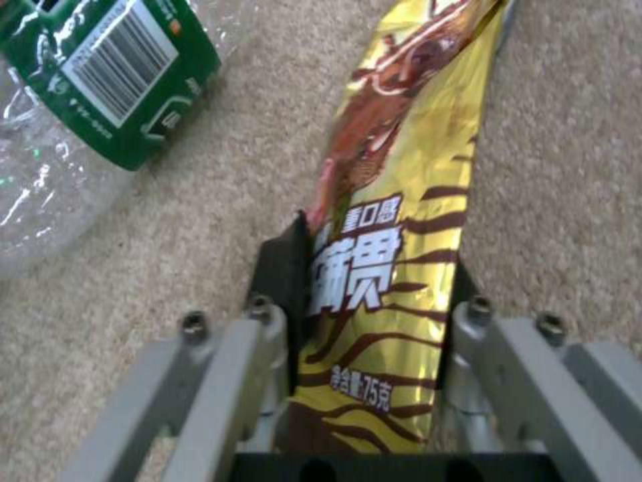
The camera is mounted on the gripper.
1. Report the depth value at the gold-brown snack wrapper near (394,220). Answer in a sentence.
The distance from the camera to the gold-brown snack wrapper near (394,220) is 9.6cm.
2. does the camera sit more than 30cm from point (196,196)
No
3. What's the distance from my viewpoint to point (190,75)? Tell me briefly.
The z-distance from the camera to point (190,75) is 13.0cm.
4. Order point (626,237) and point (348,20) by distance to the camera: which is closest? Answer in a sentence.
Of point (626,237) and point (348,20), the one in front from the camera's view is point (626,237).
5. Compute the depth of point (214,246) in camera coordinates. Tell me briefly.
The camera depth at point (214,246) is 13.2cm.
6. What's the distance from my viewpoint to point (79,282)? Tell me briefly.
The photo places point (79,282) at a depth of 13.6cm.
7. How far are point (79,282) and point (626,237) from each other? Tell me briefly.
Straight-line distance, point (79,282) to point (626,237): 21.1cm.
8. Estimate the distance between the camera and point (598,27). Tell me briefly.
Along the camera's viewing axis, point (598,27) is 13.9cm out.
